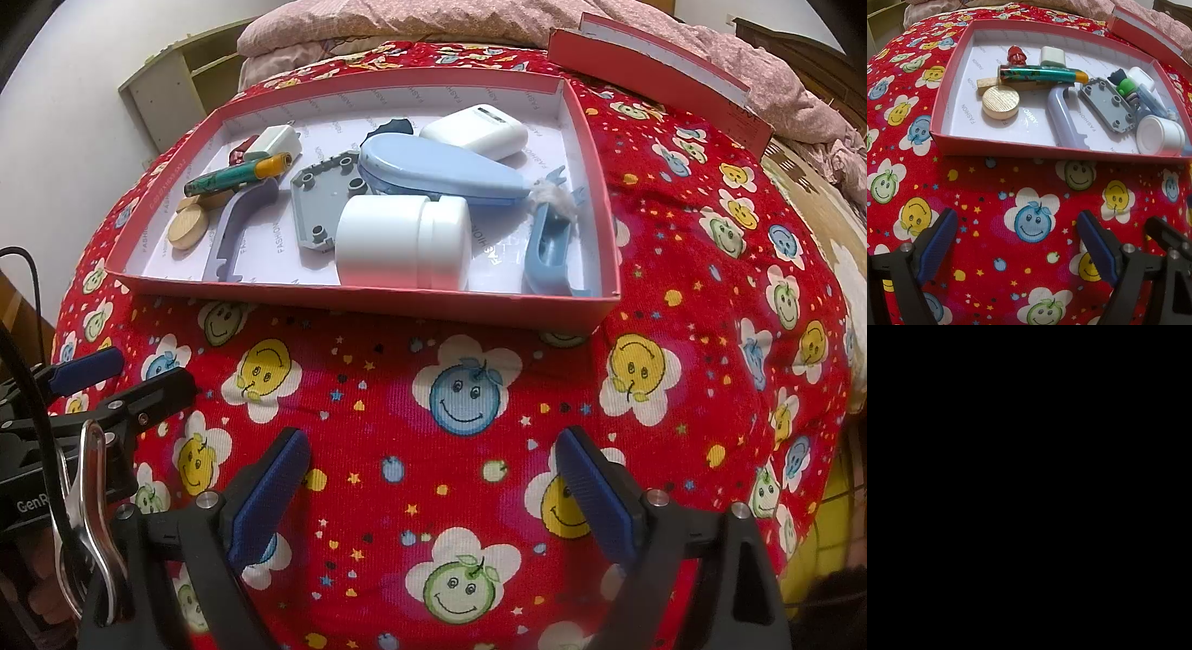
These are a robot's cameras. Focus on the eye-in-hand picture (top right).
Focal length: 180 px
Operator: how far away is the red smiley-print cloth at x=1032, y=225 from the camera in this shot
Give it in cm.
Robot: roughly 11.7cm
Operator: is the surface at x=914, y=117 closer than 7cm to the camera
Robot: no
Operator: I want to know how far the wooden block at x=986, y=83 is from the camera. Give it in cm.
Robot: roughly 13.9cm
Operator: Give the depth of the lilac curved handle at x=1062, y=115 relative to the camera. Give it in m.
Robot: roughly 0.132m
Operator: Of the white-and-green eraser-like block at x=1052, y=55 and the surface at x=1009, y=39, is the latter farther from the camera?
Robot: yes
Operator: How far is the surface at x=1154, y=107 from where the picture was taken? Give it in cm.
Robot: roughly 13.1cm
